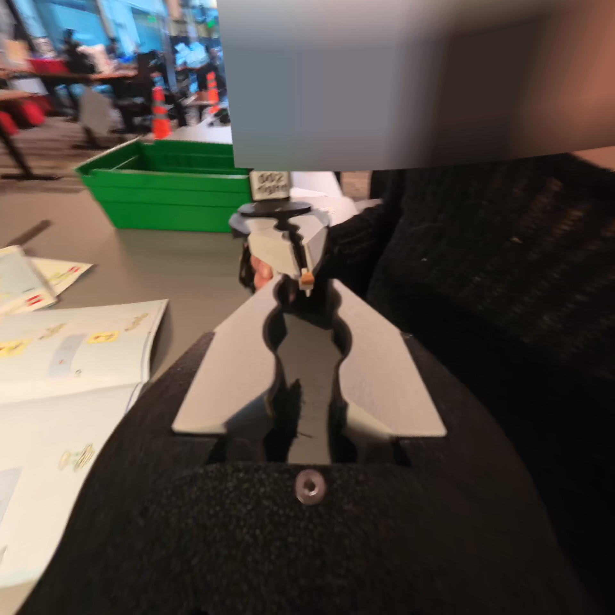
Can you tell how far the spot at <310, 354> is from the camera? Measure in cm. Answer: 28.4 cm.
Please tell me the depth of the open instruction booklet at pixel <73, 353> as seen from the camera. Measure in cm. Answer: 25.5 cm.
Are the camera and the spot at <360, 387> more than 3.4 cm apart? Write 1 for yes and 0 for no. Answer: 1
